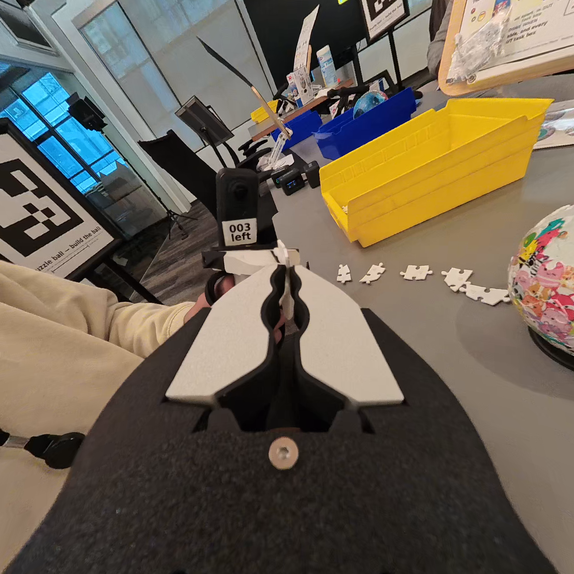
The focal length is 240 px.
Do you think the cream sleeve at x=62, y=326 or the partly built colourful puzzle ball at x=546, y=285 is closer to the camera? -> partly built colourful puzzle ball
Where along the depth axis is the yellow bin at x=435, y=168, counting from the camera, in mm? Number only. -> 345
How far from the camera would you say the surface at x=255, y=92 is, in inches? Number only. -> 36.2
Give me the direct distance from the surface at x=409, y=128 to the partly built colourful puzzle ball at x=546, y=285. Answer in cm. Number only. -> 46.0
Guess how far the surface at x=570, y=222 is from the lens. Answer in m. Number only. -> 0.160
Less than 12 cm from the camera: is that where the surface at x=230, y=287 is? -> no
